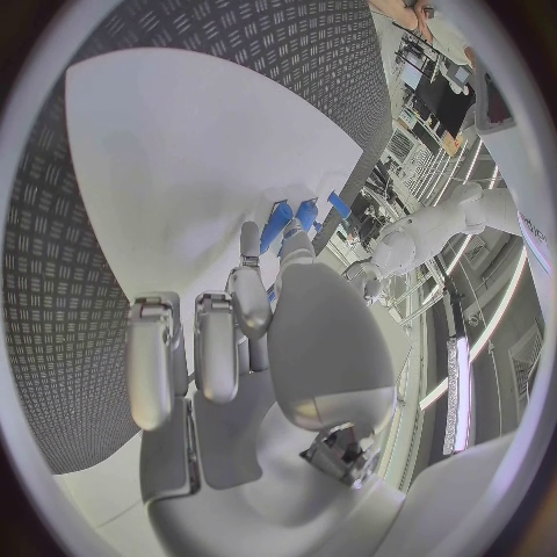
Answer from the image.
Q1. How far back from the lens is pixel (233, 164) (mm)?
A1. Estimated at 81 millimetres.

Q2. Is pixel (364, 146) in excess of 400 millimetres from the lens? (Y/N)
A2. N.

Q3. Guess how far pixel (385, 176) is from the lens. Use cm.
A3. I'd say 56.8 centimetres.

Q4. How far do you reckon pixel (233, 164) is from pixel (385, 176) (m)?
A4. 0.807 metres

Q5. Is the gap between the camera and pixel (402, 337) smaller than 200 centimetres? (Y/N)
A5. Y.

